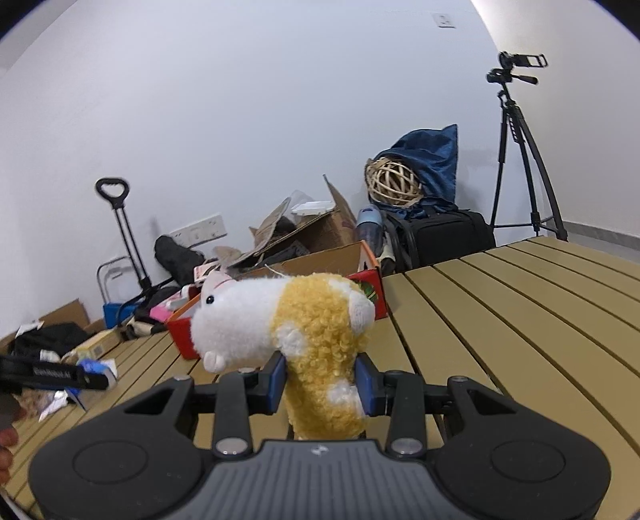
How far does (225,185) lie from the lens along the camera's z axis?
1104 mm

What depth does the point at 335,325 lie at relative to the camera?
0.443 feet

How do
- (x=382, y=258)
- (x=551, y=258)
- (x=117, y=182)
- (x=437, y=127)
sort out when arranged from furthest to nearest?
(x=437, y=127) > (x=117, y=182) > (x=382, y=258) > (x=551, y=258)

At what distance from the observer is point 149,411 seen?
0.07m

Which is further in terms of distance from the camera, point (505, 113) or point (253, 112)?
point (253, 112)

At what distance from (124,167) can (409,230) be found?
1.28 meters

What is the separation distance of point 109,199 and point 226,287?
104.3cm

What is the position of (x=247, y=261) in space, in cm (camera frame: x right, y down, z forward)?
(-19.4, -7.3, 75.8)

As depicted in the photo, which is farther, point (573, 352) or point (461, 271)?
point (461, 271)

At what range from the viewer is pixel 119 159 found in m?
1.06

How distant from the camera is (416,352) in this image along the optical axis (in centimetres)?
29.7

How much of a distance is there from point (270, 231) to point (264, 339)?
0.69 metres

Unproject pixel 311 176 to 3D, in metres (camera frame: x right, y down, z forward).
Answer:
(-0.038, -0.433, 1.088)

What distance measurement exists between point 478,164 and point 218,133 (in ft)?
3.55

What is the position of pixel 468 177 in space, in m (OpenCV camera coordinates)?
(0.608, -0.461, 1.062)

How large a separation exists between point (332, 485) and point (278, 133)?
3.929 feet

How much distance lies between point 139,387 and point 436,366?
0.42 metres

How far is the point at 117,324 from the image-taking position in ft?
2.46

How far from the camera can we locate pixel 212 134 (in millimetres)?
1043

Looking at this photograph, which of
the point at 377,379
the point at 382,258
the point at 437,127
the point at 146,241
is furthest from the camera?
the point at 146,241

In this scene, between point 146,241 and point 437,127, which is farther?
point 146,241

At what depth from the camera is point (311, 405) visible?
0.437 ft

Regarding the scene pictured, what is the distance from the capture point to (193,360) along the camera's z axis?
438 millimetres
